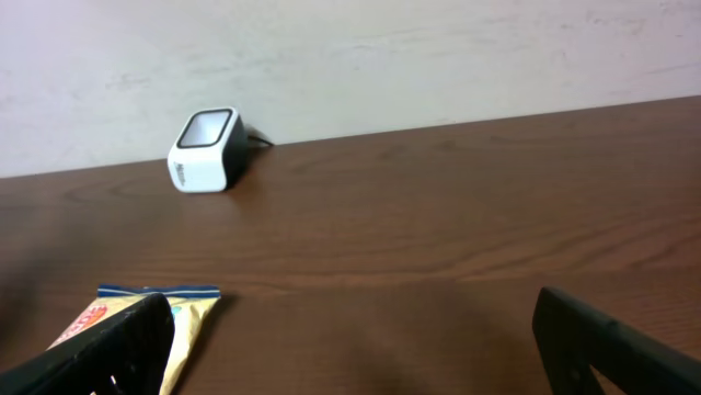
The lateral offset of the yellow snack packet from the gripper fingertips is 0.133 m to the left.
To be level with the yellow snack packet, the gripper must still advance 0.165 m.
